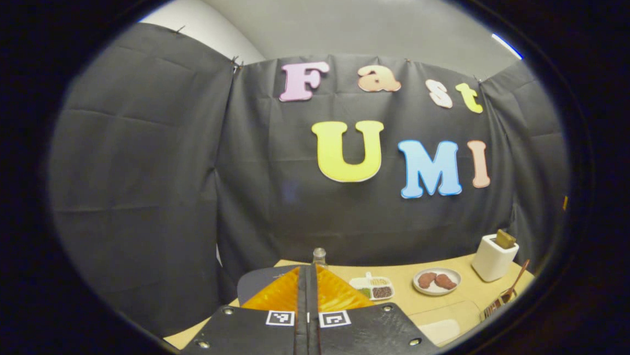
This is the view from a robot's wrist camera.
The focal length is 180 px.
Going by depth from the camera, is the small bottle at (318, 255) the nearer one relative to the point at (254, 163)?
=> yes
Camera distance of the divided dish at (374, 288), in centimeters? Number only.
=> 48.7
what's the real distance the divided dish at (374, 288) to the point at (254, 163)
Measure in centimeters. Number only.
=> 83.1
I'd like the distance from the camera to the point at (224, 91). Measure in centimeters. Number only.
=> 89.7
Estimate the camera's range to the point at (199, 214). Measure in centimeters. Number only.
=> 71.7
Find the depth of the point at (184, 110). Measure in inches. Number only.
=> 25.0
